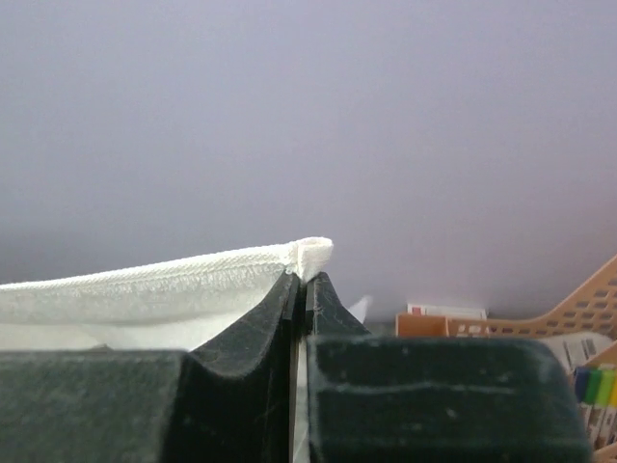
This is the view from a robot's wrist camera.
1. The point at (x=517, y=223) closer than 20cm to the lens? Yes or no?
No
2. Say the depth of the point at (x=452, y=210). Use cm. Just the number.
47.6
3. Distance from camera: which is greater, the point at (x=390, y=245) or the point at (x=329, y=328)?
point at (x=390, y=245)
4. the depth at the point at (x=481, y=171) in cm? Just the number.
43.4
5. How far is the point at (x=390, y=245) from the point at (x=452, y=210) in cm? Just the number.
9.1
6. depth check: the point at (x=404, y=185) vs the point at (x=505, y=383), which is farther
point at (x=404, y=185)
